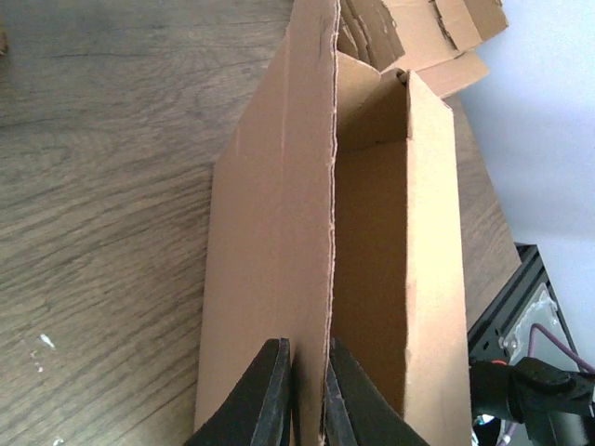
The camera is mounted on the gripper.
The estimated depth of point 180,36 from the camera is 32.2 centimeters.
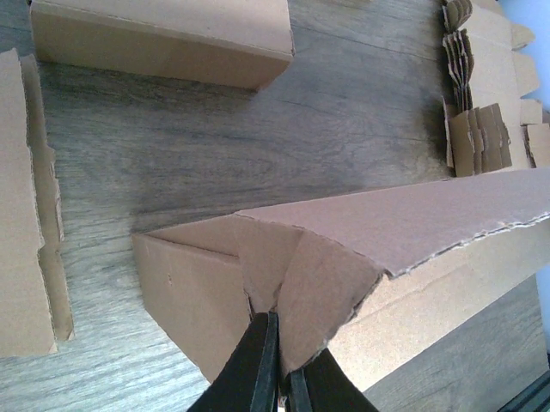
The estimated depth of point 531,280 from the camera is 60.3 centimeters.
